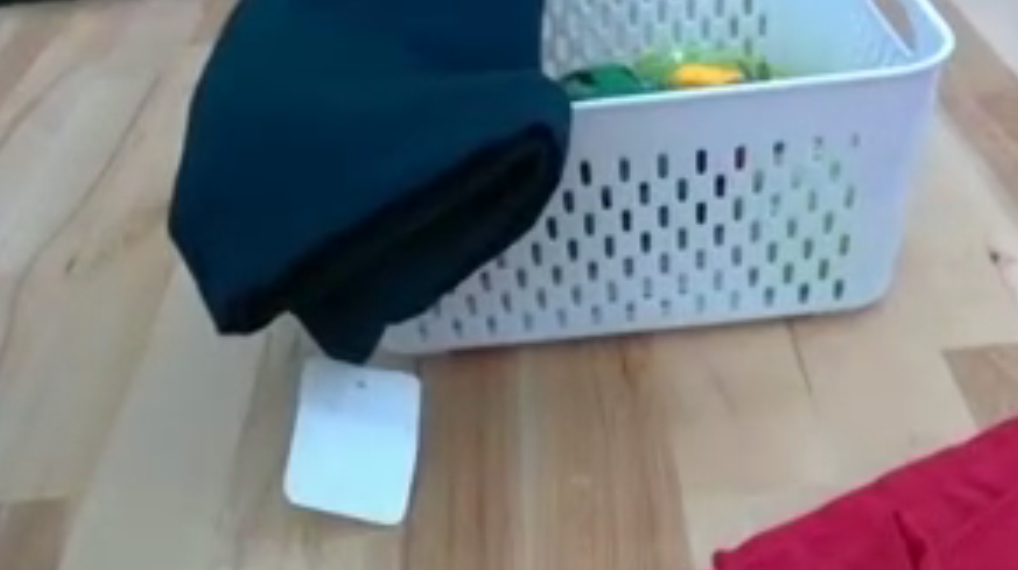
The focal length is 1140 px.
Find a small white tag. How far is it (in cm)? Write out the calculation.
Location: (355, 445)
Edge pixels: (295, 432), (416, 451)
Size in the image = √((416 − 295)² + (451 − 432)²) = 122 px
Physical size ≈ 3.5 cm
Depth = focal length × physical size ÷ size in the image = 1140 × 3.5 ÷ 122 = 32.7 cm
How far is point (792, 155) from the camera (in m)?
0.324
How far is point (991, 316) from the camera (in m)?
0.365
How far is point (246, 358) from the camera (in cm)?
38.9
